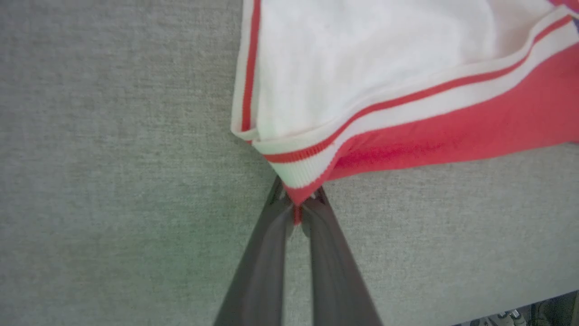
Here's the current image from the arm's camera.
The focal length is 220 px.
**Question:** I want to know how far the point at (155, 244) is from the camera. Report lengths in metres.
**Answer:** That's 0.097 metres.

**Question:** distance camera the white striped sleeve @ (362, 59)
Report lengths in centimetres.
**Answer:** The depth is 8.5 centimetres.

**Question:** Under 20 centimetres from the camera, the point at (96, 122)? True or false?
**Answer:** true

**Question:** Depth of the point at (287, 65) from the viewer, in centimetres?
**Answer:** It's roughly 8.2 centimetres from the lens.

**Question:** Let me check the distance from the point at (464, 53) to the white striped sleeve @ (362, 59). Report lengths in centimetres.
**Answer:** It comes to 5.0 centimetres.

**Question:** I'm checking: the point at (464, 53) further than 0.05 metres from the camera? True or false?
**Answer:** true

